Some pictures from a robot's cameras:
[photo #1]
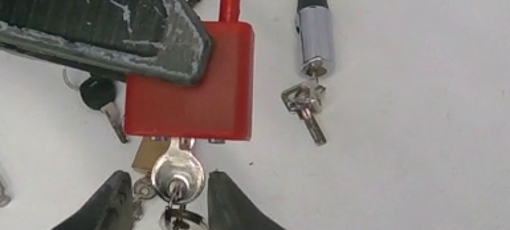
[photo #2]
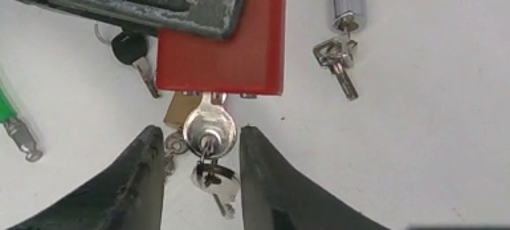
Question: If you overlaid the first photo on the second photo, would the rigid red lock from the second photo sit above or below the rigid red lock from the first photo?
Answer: above

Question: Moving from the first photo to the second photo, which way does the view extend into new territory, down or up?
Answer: down

